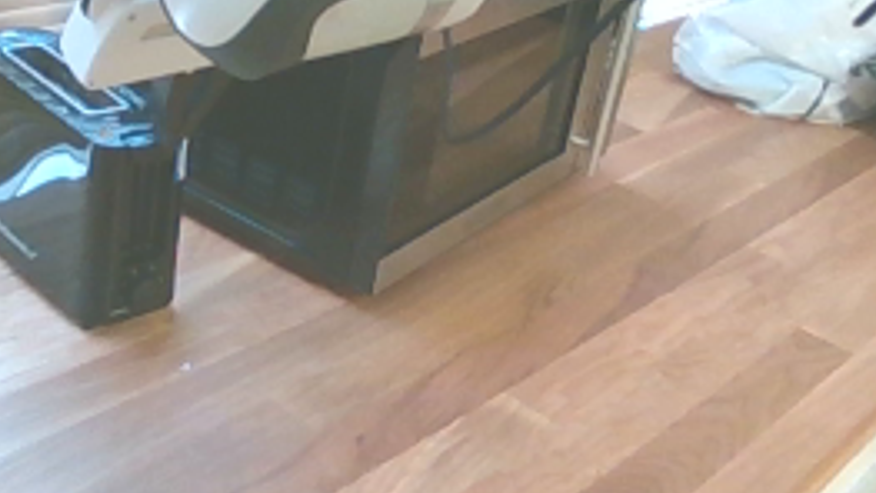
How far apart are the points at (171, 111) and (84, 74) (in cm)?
10.8
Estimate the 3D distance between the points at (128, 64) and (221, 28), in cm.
18.7
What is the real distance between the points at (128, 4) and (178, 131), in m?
0.168
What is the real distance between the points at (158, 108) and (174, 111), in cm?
2.3
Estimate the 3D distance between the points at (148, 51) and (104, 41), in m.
0.036
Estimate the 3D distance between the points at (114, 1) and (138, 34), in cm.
2.7
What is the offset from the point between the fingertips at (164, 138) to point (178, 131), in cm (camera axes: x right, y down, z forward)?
1.2, -0.4, -2.2
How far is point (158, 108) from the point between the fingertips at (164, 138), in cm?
3.3
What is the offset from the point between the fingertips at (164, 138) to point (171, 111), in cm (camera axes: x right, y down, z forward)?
1.0, -1.7, -4.5
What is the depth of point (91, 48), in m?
0.753
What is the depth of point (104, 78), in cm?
77.3
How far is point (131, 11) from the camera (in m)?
0.735
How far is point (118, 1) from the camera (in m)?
0.735
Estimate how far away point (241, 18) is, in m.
0.593
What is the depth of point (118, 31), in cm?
74.2
